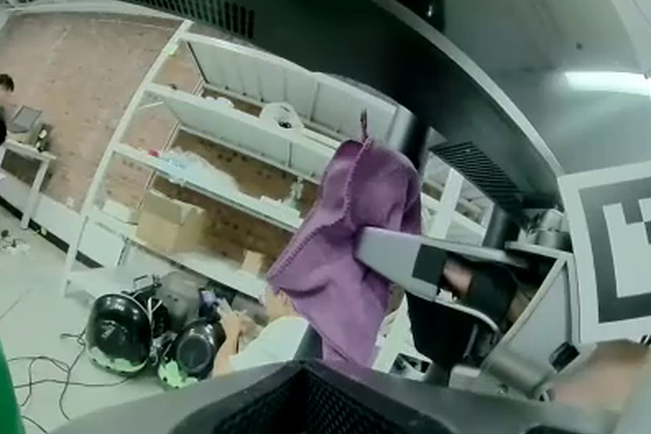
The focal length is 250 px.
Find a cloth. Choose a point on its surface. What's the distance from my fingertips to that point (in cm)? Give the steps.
Where the fingertips would meet: at (313, 356), depth ~ 11.0 cm
Cloth: at (342, 245), depth ~ 17.1 cm
Ahead = object depth - fingertip depth = 17.1 - 11.0 = 6.1 cm
Right of the fingertips ~ 2.4 cm
Down from the fingertips ~ -5.1 cm
Total distance = sqrt(ahead**2 + right**2 + down**2) = sqrt(6.1**2 + 2.4**2 + (-5.1)**2) = 8.3 cm
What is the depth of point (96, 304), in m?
0.846
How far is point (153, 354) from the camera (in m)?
1.019
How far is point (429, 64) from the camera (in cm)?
10.1
